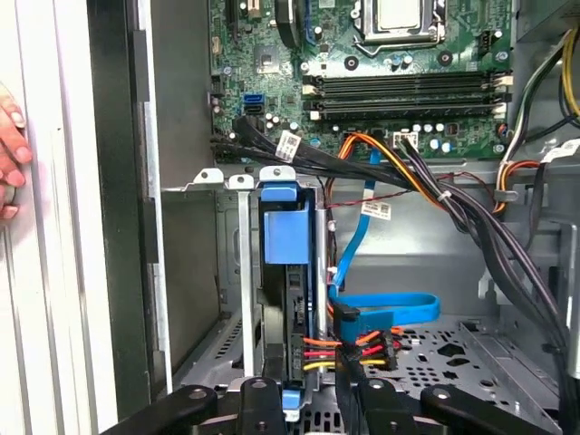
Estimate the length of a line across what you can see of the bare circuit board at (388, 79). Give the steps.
Physical size ≈ 23.7 cm
Endpoints: (212, 79), (510, 79)
Apparent size = 510 - 212 = 298 px
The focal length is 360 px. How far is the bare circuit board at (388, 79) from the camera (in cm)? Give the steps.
Depth = focal length × physical size / apparent size = 360 × 23.7 / 298 = 28.6 cm
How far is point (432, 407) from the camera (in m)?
0.105
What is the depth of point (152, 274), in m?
0.175
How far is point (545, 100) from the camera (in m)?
0.291
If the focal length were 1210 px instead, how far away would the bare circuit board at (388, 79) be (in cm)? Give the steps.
Depth = focal length × physical size / apparent size = 1210 × 23.7 / 298 = 96.2 cm
